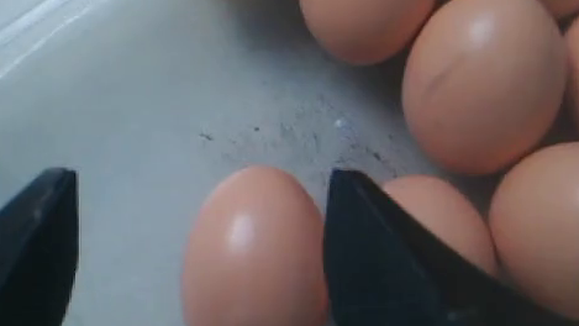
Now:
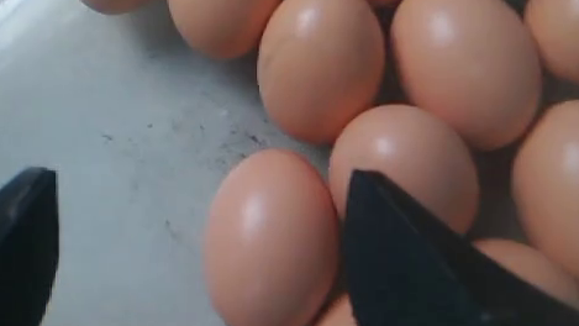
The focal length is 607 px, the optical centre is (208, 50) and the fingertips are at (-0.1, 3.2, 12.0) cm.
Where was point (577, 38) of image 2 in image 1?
out of view
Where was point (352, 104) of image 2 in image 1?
[529, 137]
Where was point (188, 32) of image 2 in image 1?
[320, 28]
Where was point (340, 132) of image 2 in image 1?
[509, 169]
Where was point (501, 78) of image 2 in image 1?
out of view
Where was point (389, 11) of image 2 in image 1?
[563, 27]
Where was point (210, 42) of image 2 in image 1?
[348, 43]
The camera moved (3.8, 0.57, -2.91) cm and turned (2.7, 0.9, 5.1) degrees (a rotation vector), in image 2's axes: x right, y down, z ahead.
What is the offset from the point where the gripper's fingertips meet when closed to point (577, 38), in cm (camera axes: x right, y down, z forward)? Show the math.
In image 1: out of view, so can't triangulate
Estimated depth ≈ 18.4 cm
Right of the camera ≈ 11.0 cm
Down from the camera ≈ -0.3 cm
From the fingertips = (right, down, depth) - fingertips = (11.0, -0.3, 18.4) - (-0.1, 3.2, 12.0) = (11.1, -3.5, 6.4) cm
Between the fingers? no
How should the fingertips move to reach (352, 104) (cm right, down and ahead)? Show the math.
In image 1: (529, 137)
Lens distortion: small
Corrected for the turn = (529, 137) rotated by (-2.7, -0.9, -5.1) degrees = (527, 137)
Shift in x = 527 - 352 = 175 px
Pixels from centre = 527 - 208 = 319 px
Depth = (focal length · move right - pixels from centre · move ahead) / shift = (607 · 3.8 - 319 · (-2.91)) / 175 = (2306.6 - (-928.29)) / 175 = 3234.89 / 175 = 18.5 cm
Right of the camera = (x - centre x) · depth / focal length = (352 - 208) · 18.5 / 607 = 4.4 cm
Down from the camera = (y - centre y) · depth / focal length = (104 - 50) · 18.5 / 607 = 1.6 cm
From the fingertips = (right, down, depth) - fingertips = (4.4, 1.6, 18.5) - (-0.1, 3.2, 12.0) = (4.5, -1.6, 6.5) cm
Between the fingers? no
